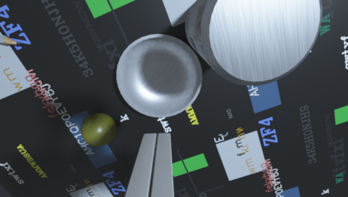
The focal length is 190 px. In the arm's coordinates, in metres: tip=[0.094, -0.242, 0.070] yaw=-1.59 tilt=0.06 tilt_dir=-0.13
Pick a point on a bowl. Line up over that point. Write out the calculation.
Bowl: at (159, 75)
Spot straight below the gripper: (164, 78)
Offset right in the image ≈ -0.005 m
Offset up in the image ≈ 0.004 m
Image right, in the arm's axes = (cos(yaw), sin(yaw)) = (cos(-1.59), sin(-1.59)) = (-0.019, -1.000)
Image up, in the arm's axes = (-sin(yaw), cos(yaw)) = (1.000, -0.019)
Move = offset right × image right + offset up × image up = -0.005 × (-0.019, -1.000) + 0.004 × (1.000, -0.019) = (0.004, 0.005) m
Goal = tip + move = (0.094, -0.242) + (0.004, 0.005) = (0.098, -0.237) m
Length of the move = √(0.004² + 0.005²) = 0.006 m
Lined up already (within 0.02 m)? 0.006 < 0.02, so yes
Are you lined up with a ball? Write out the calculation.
Ball: at (98, 129)
Spot straight below the gripper: (164, 78)
Offset right in the image ≈ -0.075 m
Offset up in the image ≈ -0.048 m
Image right, in the arm's axes = (cos(yaw), sin(yaw)) = (cos(-1.59), sin(-1.59)) = (-0.019, -1.000)
Image up, in the arm's axes = (-sin(yaw), cos(yaw)) = (1.000, -0.019)
Move = offset right × image right + offset up × image up = -0.075 × (-0.019, -1.000) + (-0.048) × (1.000, -0.019) = (-0.047, 0.076) m
Goal = tip + move = (0.094, -0.242) + (-0.047, 0.076) = (0.047, -0.166) m
Length of the move = √((-0.047)² + 0.076²) = 0.089 m
Lined up (within 0.02 m)? 0.089 ≥ 0.02, so no
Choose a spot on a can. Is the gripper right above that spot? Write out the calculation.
Can: at (253, 36)
Spot straight below the gripper: (164, 78)
Offset right in the image ≈ 0.054 m
Offset up in the image ≈ 0.054 m
Image right, in the arm's axes = (cos(yaw), sin(yaw)) = (cos(-1.59), sin(-1.59)) = (-0.019, -1.000)
Image up, in the arm's axes = (-sin(yaw), cos(yaw)) = (1.000, -0.019)
Move = offset right × image right + offset up × image up = 0.054 × (-0.019, -1.000) + 0.054 × (1.000, -0.019) = (0.053, -0.055) m
Goal = tip + move = (0.094, -0.242) + (0.053, -0.055) = (0.147, -0.297) m
Length of the move = √(0.053² + (-0.055)²) = 0.076 m
Lined up (within 0.02 m)? 0.076 ≥ 0.02, so no
